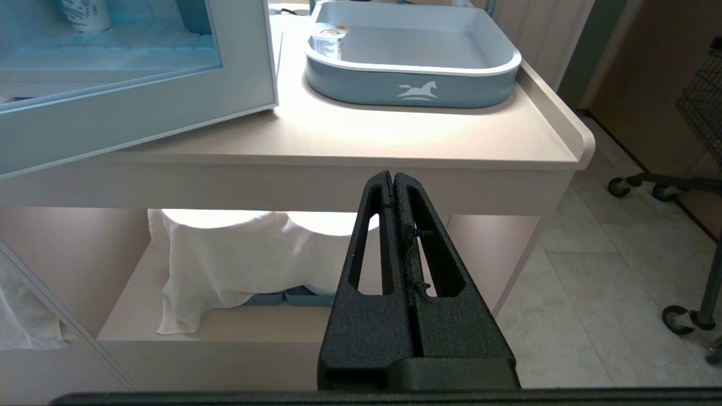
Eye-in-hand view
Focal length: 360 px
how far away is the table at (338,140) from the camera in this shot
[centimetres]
46.2 centimetres
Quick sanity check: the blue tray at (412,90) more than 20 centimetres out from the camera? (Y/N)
Y
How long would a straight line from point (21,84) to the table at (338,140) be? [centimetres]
42.1 centimetres
